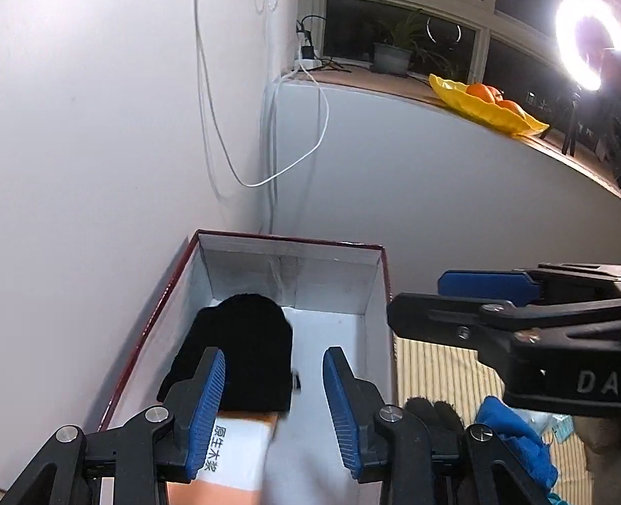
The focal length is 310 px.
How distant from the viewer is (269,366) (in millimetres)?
236

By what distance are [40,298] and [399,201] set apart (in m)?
0.606

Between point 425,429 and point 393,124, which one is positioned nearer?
point 425,429

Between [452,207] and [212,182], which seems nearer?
[212,182]

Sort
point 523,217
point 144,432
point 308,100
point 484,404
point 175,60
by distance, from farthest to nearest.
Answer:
point 523,217
point 308,100
point 484,404
point 175,60
point 144,432

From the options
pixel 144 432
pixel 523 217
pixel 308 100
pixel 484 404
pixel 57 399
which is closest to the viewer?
pixel 144 432

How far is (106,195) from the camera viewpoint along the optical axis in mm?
152

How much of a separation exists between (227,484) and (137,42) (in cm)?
29.7

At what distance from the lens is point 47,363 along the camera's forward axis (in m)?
0.109

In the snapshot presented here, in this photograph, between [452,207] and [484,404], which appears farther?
[452,207]

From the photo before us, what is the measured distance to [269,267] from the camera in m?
0.311

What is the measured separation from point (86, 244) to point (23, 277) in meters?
0.049

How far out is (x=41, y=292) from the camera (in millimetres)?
106

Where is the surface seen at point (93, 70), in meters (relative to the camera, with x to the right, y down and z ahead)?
(-0.109, -0.100, 0.113)

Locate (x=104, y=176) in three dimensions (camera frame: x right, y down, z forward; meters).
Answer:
(-0.116, -0.046, 0.147)

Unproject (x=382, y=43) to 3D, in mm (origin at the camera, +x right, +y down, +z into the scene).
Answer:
(292, -783, 956)

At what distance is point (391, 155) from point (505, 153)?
24.2cm

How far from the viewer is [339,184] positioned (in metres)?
0.606

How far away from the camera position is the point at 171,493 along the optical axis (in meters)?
0.150

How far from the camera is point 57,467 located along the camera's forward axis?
4.1 centimetres

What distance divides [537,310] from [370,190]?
0.549 meters

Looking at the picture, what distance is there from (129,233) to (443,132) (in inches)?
21.21

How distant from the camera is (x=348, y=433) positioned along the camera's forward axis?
77mm
